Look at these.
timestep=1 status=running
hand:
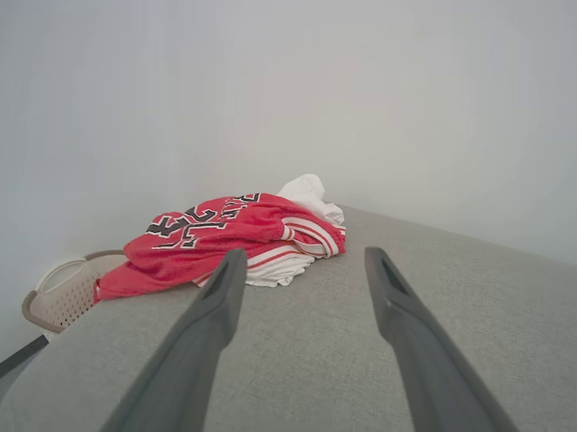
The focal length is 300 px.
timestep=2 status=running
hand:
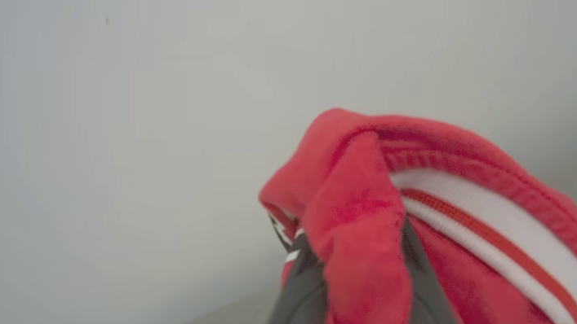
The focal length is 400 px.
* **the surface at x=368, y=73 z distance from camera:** 47.9 cm
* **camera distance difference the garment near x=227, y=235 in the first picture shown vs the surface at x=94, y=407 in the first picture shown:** 7.9 cm
